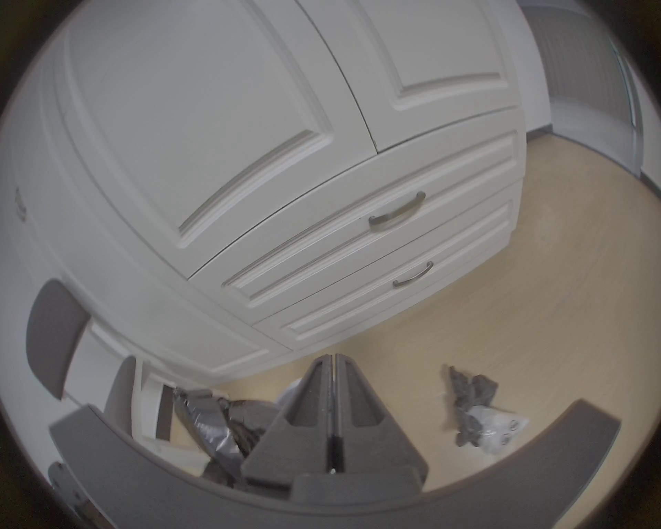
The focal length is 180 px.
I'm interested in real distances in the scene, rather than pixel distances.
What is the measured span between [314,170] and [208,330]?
44.2 centimetres

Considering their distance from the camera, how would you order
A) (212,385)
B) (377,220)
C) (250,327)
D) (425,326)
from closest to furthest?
(377,220) → (250,327) → (425,326) → (212,385)

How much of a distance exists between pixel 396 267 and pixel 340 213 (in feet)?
0.606

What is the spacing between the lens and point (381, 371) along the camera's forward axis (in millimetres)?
432

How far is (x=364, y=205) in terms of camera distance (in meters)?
0.273

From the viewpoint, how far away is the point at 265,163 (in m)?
0.210

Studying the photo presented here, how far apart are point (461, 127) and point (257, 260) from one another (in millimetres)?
420

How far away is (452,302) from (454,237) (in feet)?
0.688

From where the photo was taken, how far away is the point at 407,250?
1.148 feet

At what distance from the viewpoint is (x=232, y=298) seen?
1.092 feet

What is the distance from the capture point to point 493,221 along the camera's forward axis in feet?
1.158

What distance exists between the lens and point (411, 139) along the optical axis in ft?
0.724

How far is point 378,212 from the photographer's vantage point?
0.283 m

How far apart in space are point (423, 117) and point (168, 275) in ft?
1.688

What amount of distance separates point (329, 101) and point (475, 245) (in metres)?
0.472

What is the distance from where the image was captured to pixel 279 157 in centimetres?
20.9

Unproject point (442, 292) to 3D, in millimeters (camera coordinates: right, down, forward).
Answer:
(345, 84, 490)

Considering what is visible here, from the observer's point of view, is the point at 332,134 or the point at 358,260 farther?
the point at 358,260

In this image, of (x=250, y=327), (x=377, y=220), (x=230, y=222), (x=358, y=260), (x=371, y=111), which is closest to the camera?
(x=371, y=111)

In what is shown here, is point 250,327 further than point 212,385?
No

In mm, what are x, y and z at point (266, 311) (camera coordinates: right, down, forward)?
(-142, 102, 376)

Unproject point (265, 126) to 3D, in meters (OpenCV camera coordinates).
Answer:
(-0.082, -0.174, 0.181)

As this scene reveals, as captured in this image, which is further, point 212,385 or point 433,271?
point 212,385
